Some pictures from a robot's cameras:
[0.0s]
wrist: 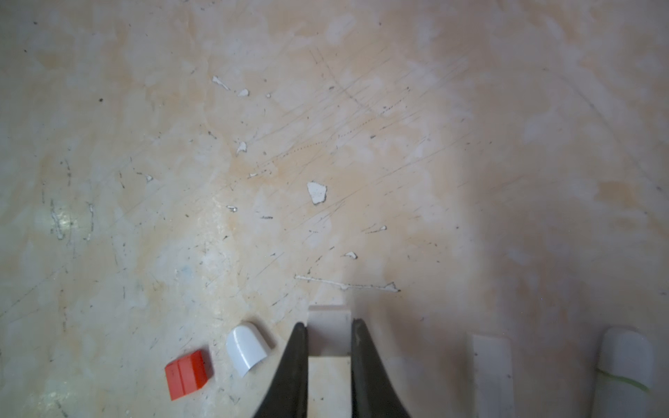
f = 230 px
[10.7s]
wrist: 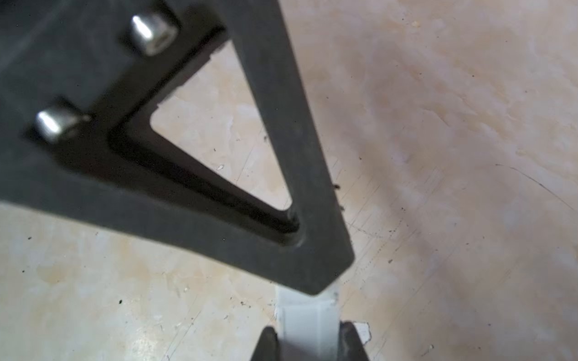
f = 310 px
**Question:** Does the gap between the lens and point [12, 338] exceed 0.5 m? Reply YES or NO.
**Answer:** NO

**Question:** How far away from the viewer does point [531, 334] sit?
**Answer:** Looks like 0.190 m.

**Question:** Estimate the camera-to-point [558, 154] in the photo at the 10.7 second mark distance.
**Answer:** Estimated at 0.231 m.

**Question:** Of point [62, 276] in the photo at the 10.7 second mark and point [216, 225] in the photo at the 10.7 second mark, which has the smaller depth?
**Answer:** Point [216, 225] in the photo at the 10.7 second mark sits closer.

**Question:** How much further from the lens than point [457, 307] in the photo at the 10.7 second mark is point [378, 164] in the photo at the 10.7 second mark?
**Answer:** About 0.041 m further away.

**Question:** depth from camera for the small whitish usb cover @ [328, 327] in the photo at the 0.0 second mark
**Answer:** Estimated at 0.092 m.

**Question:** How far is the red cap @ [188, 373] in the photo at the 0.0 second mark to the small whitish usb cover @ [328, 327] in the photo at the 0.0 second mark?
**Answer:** Just about 0.087 m.

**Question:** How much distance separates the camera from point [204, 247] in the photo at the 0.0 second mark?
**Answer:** It's roughly 0.140 m from the lens.

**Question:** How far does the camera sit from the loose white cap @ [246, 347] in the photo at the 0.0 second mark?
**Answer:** Its depth is about 0.122 m.

